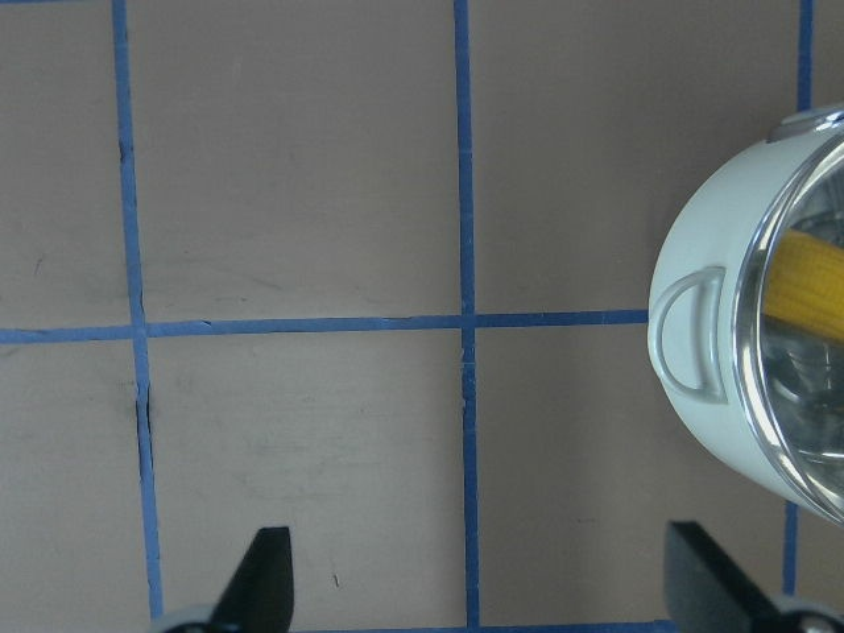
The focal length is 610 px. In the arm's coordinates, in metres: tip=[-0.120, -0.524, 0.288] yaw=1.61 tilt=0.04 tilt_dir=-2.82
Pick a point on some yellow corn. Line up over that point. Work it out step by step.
Yellow corn: pixel (805, 296)
Spot straight below the gripper: (446, 370)
Gap right in the image ~ 0.203 m
Gap up in the image ~ 0.056 m
Image right, in the arm's axes = (cos(yaw), sin(yaw)) = (cos(1.61), sin(1.61)) = (-0.039, 0.999)
Image up, in the arm's axes = (-sin(yaw), cos(yaw)) = (-0.999, -0.039)
Move = gap right * image right + gap up * image up = 0.203 * (-0.039, 0.999) + 0.056 * (-0.999, -0.039) = (-0.064, 0.201) m
Target = tip + move = (-0.120, -0.524) + (-0.064, 0.201) = (-0.184, -0.323) m
Distance to move = sqrt((-0.064)**2 + 0.201**2) = 0.211 m
Lined up to begin with (within 0.02 m)? 0.211 >= 0.02, so no
